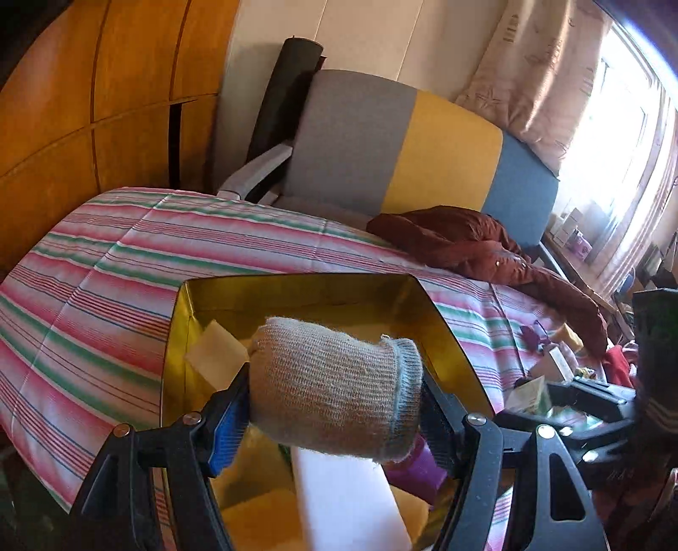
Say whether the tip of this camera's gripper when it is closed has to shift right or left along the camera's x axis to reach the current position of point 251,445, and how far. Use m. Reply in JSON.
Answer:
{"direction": "left", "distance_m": 0.070}

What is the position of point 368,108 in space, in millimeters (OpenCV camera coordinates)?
(122, -659, 737)

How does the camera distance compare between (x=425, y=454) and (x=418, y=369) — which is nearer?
(x=418, y=369)

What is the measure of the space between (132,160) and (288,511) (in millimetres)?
980

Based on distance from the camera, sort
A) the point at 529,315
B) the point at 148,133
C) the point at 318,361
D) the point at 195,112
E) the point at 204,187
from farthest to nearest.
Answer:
the point at 204,187 → the point at 195,112 → the point at 148,133 → the point at 529,315 → the point at 318,361

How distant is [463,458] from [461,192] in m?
0.995

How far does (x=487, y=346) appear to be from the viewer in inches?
13.46

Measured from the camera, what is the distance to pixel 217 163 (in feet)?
3.741

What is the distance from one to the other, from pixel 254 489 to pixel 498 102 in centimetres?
132.6

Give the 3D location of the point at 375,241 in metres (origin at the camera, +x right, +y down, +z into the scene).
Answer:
(0.074, -0.097, 0.451)

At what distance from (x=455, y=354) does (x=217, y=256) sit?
32.9cm

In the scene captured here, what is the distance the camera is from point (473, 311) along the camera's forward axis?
384 mm

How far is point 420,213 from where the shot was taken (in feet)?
1.896

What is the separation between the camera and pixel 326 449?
0.298 feet

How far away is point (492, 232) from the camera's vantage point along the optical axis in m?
0.536

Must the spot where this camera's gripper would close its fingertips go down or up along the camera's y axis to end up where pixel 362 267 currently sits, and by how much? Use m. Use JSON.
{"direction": "up", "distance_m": 0.078}

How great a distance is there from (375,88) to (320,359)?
98.4 centimetres

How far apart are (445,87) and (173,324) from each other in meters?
1.272

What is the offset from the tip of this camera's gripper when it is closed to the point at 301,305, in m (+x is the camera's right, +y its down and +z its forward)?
(-0.037, -0.024, 0.175)

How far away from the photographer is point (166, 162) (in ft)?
2.539

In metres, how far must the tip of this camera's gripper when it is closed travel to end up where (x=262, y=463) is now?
0.130

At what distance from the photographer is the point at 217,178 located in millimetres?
1197

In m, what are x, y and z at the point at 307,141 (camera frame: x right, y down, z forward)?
(-0.092, -0.555, 0.818)

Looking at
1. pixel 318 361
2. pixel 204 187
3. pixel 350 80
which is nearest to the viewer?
pixel 318 361

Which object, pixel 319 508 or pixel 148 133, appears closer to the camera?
pixel 319 508

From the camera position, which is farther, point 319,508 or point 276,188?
point 276,188

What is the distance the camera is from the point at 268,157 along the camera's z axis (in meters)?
0.708
